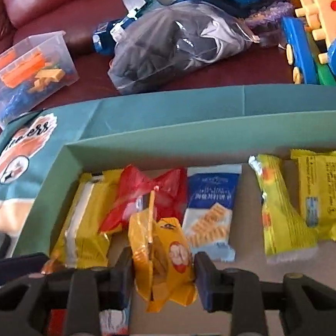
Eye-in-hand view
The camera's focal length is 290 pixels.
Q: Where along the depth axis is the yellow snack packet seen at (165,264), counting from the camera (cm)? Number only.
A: 12.1
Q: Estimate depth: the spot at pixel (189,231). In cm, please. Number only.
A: 23.2
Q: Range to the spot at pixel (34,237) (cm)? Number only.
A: 25.3
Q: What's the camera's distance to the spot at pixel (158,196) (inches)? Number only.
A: 10.2
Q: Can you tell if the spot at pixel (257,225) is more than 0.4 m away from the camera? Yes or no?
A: no
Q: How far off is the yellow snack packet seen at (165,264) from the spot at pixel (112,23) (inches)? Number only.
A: 30.4
